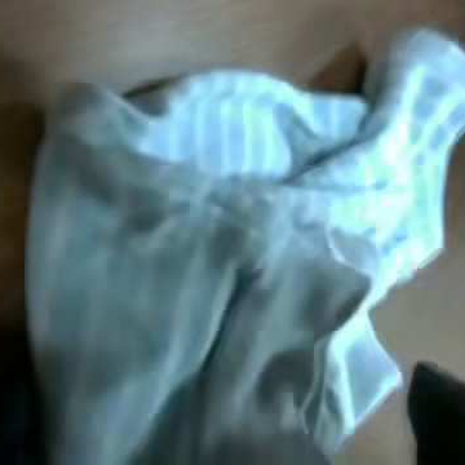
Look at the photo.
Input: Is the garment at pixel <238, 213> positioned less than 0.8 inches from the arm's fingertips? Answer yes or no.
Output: No
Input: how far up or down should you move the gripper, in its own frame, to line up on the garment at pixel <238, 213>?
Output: 1.2 inches up
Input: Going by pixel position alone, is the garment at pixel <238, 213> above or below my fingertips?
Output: Above
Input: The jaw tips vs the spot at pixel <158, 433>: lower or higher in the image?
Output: Higher
